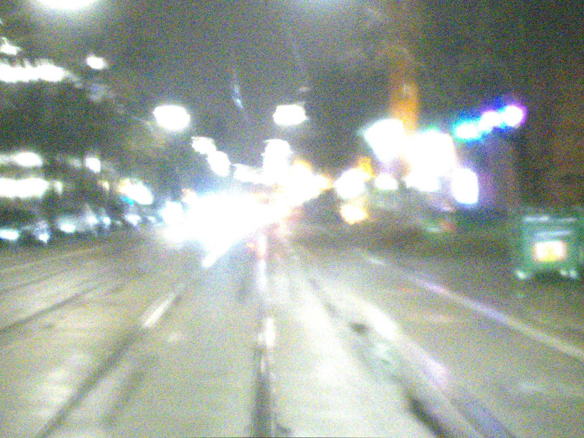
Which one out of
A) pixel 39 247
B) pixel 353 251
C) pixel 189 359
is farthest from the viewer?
pixel 353 251

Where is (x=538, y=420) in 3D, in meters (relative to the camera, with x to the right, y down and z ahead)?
(1.84, 1.49, 9.36)

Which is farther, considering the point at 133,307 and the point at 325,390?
the point at 133,307

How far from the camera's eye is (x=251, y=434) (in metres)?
8.56

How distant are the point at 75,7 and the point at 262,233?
37147mm

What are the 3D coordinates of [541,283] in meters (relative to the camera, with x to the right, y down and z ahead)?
(4.79, 1.23, 24.08)

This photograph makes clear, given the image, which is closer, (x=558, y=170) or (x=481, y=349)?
(x=481, y=349)

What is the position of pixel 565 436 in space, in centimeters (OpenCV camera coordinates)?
(185, 147, 853)

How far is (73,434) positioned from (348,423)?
2018 mm

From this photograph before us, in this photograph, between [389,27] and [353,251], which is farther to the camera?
[353,251]

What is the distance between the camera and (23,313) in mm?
18538

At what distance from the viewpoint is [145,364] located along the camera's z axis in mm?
12432

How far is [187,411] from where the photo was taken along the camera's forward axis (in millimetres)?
9544

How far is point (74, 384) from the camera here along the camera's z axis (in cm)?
1085

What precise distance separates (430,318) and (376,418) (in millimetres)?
8900

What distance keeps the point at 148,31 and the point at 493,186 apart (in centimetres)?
1779

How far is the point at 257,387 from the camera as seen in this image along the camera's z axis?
35.3 feet

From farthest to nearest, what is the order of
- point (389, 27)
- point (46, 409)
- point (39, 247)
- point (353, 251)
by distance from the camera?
point (353, 251), point (39, 247), point (389, 27), point (46, 409)

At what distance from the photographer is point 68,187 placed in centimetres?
5549

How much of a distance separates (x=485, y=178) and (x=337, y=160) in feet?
66.8

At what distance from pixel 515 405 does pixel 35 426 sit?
12.6ft

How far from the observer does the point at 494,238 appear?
1463 inches

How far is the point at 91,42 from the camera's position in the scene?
5214 centimetres
